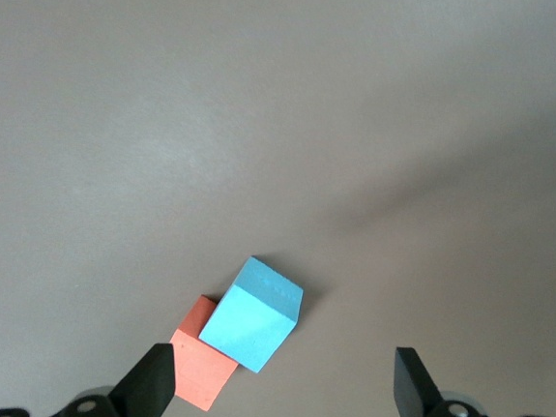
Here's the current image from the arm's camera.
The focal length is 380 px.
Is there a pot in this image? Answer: no
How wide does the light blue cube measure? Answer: 6.1 cm
